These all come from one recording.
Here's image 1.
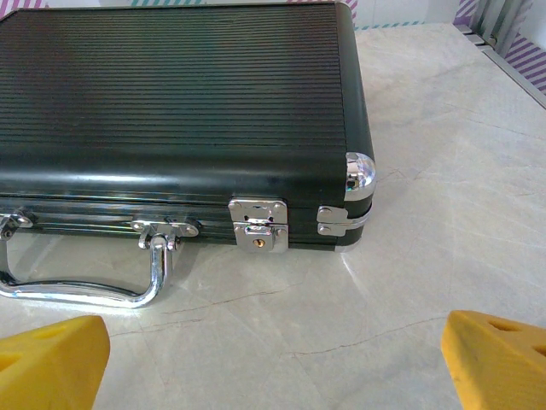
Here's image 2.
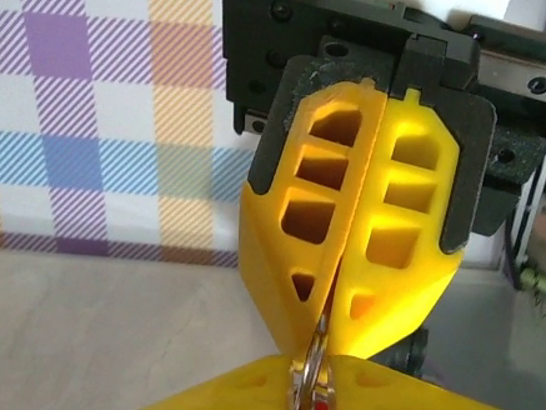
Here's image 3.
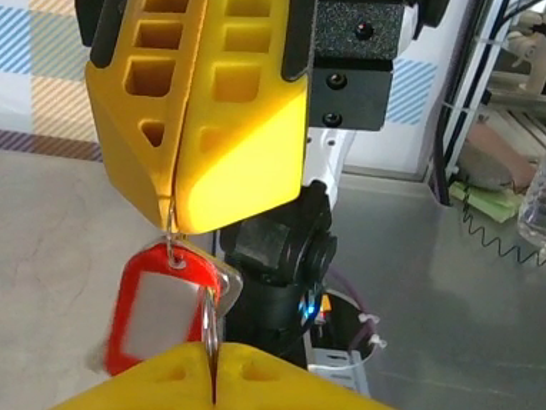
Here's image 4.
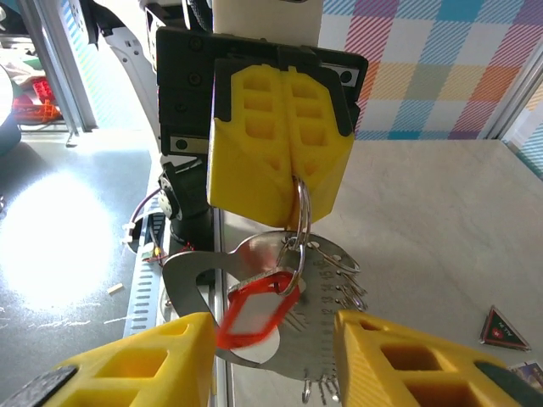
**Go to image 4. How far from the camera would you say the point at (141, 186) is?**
61.6 cm.

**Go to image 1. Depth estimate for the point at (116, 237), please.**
19.5 cm.

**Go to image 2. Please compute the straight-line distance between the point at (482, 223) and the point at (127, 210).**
71.7 cm.

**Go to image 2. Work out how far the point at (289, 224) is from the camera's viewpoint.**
10.9 cm.

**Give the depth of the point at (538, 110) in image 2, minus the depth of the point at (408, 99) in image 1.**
-15.2 cm.

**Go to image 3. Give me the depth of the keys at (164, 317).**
11.6 cm.

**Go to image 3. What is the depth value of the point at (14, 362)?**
43.1 cm.

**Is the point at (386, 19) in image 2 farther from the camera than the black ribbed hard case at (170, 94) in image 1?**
No.

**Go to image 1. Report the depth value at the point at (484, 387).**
7.7 cm.

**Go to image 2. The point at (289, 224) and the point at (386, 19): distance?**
6.0 cm.

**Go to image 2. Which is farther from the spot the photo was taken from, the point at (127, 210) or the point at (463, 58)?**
The point at (127, 210).

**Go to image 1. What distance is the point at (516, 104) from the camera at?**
27.7 cm.

